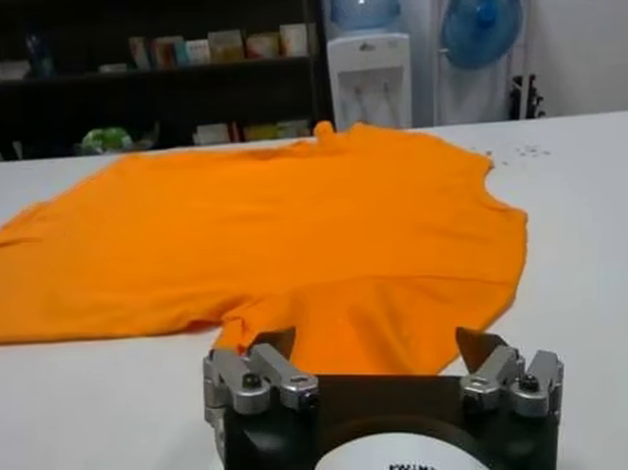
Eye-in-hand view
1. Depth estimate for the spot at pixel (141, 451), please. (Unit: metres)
I'd estimate 0.213 m.
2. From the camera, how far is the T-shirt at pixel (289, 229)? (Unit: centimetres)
Around 40.2 cm.
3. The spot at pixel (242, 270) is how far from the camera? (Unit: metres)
Its depth is about 0.347 m.
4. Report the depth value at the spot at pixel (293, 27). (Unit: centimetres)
Maybe 161.1 cm.
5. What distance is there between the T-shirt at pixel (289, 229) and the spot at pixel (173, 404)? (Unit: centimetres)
approx 19.9 cm
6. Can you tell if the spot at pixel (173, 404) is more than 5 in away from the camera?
Yes.
